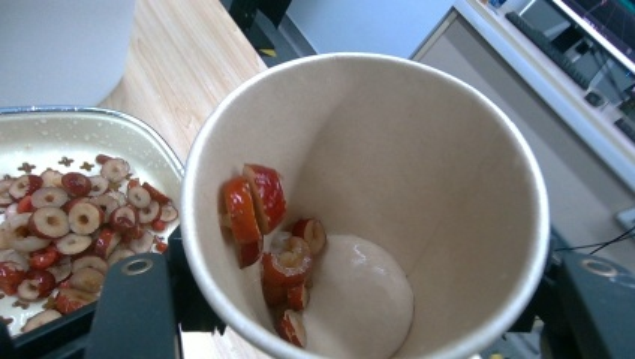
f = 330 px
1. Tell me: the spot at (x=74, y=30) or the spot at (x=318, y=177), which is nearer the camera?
The spot at (x=318, y=177).
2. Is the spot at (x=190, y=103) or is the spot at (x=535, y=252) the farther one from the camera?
The spot at (x=190, y=103).
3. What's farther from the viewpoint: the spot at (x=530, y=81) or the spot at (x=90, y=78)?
The spot at (x=530, y=81).
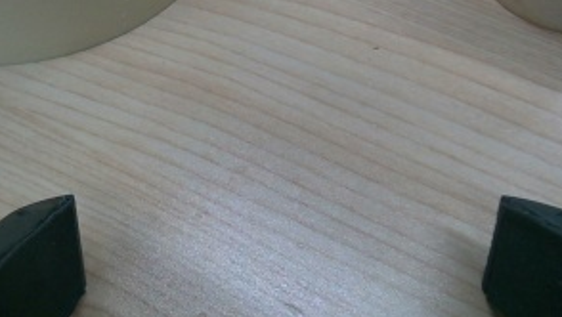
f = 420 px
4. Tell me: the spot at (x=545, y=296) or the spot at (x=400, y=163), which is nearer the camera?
The spot at (x=545, y=296).
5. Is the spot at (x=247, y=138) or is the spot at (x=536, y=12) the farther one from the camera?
The spot at (x=536, y=12).
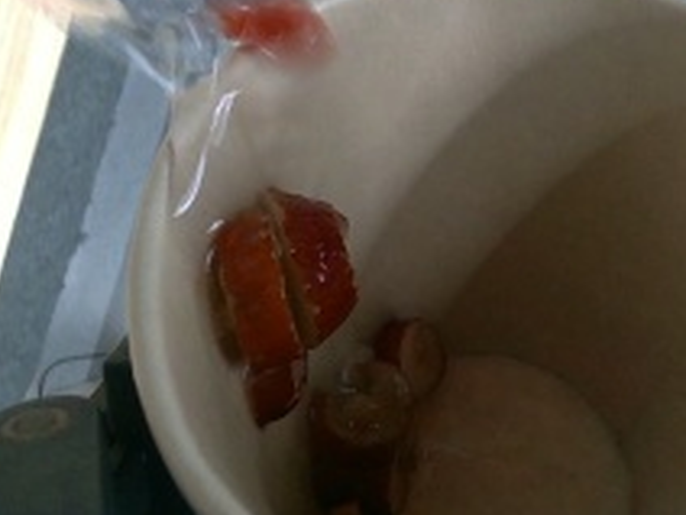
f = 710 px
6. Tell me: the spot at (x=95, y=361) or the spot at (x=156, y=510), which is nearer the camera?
The spot at (x=156, y=510).
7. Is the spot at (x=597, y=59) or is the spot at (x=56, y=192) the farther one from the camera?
The spot at (x=56, y=192).
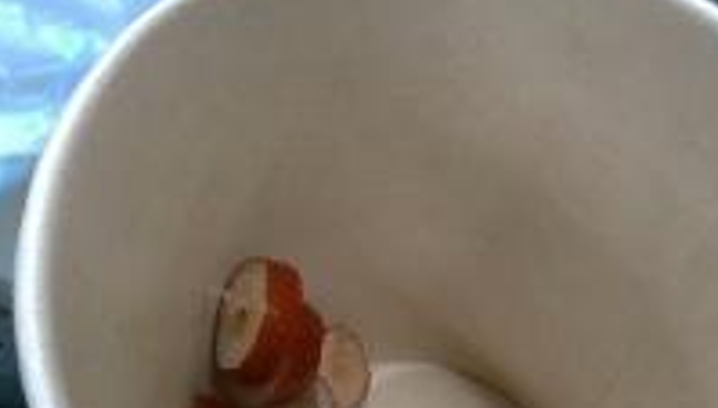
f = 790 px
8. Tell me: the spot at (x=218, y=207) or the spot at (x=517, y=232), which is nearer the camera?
The spot at (x=218, y=207).
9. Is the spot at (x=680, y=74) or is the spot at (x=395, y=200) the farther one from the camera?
The spot at (x=395, y=200).
